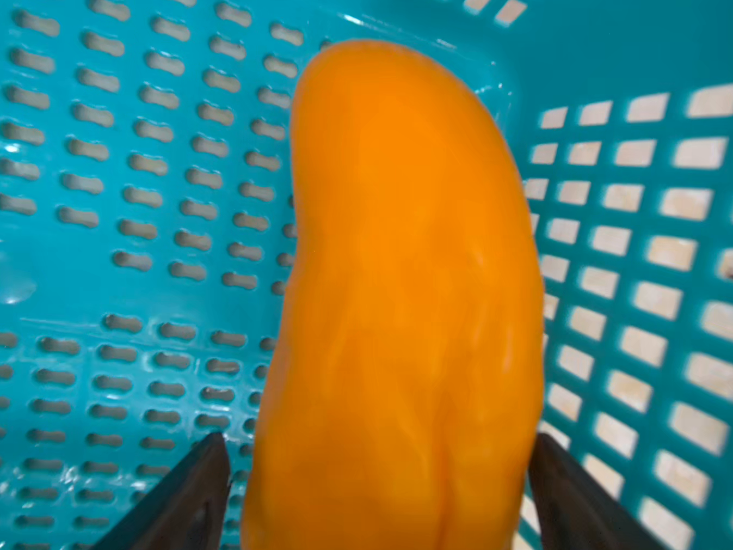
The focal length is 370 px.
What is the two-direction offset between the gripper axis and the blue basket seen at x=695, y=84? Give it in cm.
The gripper should go 7.4 centimetres to the right and 8.2 centimetres up.
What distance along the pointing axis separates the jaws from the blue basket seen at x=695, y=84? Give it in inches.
Around 1.3 inches to go.
